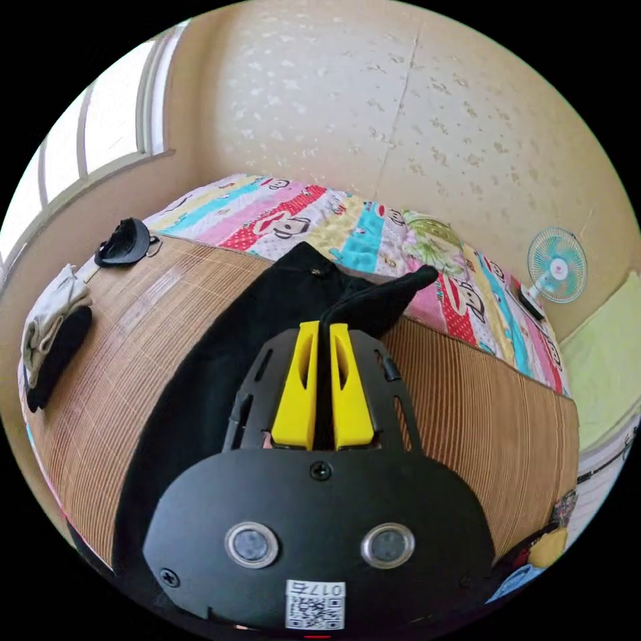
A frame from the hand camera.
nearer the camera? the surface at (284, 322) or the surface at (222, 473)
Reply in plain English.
Of the surface at (284, 322) and the surface at (222, 473), the camera is closer to the surface at (222, 473).
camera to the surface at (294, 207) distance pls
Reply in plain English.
The depth of the surface at (294, 207) is 64.1 centimeters.
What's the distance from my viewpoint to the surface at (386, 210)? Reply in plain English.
The range from the camera to the surface at (386, 210) is 76.2 centimeters.
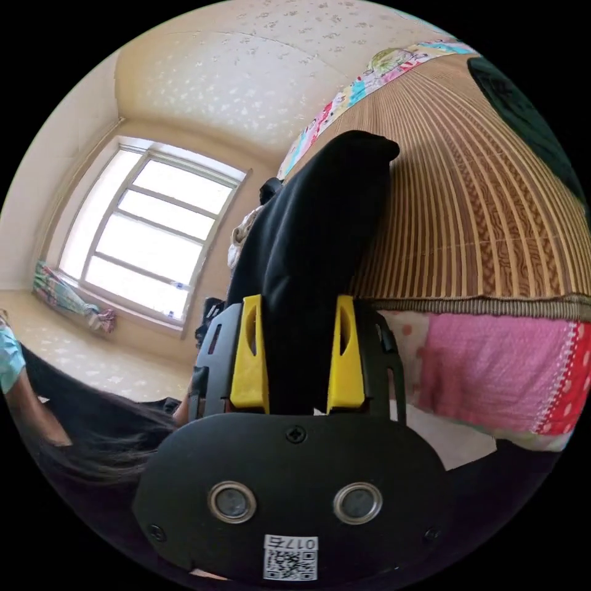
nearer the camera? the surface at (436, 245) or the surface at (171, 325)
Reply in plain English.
Of the surface at (436, 245) and the surface at (171, 325), the camera is closer to the surface at (436, 245).
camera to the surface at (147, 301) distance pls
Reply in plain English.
The depth of the surface at (147, 301) is 138.8 centimeters.
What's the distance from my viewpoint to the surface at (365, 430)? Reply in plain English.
The range from the camera to the surface at (365, 430) is 4.4 centimeters.
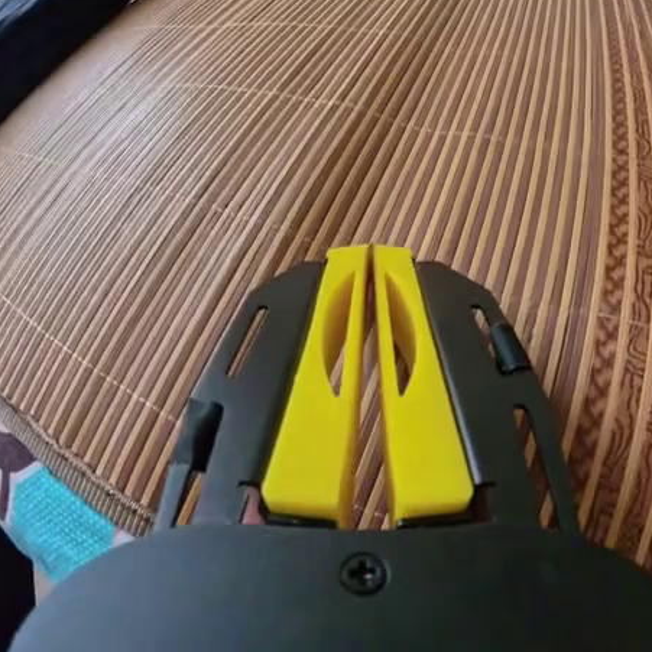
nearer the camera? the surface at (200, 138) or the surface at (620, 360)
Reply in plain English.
Of the surface at (200, 138) and the surface at (620, 360), the camera is closer to the surface at (620, 360).
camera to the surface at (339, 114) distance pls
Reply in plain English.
The depth of the surface at (339, 114) is 20.0 centimeters.
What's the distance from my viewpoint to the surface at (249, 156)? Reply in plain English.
The range from the camera to the surface at (249, 156) is 20.2 centimeters.
